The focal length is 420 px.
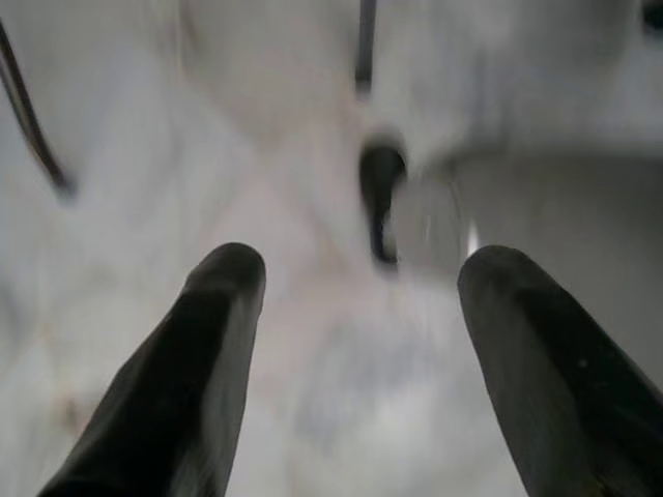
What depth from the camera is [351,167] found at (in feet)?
1.970

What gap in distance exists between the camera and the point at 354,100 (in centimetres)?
58.7

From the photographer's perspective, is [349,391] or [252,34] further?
[349,391]

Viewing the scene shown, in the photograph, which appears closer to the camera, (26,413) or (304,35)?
(304,35)

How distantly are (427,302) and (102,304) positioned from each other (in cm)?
48.9

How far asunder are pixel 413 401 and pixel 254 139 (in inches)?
18.27

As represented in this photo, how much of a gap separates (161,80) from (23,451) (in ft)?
2.048

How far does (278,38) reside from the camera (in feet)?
1.880

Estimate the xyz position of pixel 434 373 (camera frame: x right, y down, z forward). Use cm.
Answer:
(16.3, 18.5, 64.6)

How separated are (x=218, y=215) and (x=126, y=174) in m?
0.142

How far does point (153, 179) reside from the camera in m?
0.602

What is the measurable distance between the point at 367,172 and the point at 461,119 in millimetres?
155

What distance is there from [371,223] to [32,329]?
0.539m

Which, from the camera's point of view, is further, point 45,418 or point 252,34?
point 45,418

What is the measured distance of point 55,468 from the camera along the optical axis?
677mm

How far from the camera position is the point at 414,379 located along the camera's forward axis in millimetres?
648

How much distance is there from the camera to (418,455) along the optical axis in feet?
2.204

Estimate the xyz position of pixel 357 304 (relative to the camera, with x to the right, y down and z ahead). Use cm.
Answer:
(4.3, 7.7, 62.8)

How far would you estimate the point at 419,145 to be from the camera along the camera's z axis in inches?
23.56

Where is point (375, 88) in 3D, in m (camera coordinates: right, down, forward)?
(0.065, -0.231, 0.584)

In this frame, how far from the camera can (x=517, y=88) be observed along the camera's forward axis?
0.592 meters
